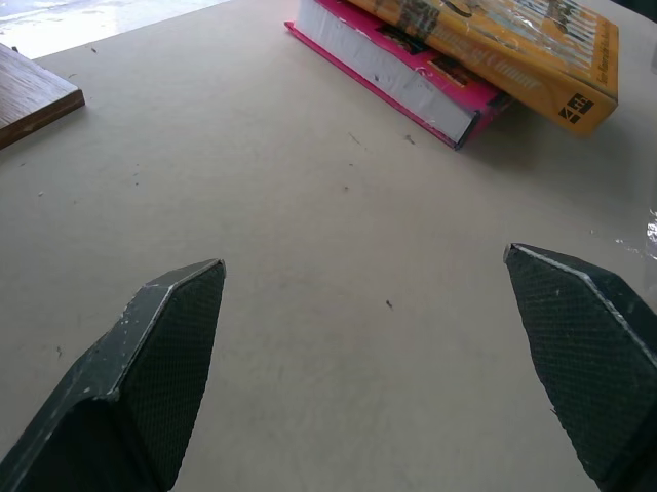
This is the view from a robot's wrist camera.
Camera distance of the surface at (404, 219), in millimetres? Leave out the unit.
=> 202
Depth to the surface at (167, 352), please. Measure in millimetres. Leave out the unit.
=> 70
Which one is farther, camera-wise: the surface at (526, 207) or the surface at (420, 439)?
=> surface at (526, 207)
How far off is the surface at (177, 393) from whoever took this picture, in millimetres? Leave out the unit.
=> 72
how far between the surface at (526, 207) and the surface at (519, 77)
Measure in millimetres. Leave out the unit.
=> 84
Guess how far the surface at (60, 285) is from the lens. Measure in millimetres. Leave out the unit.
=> 134
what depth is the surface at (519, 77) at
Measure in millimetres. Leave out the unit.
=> 249
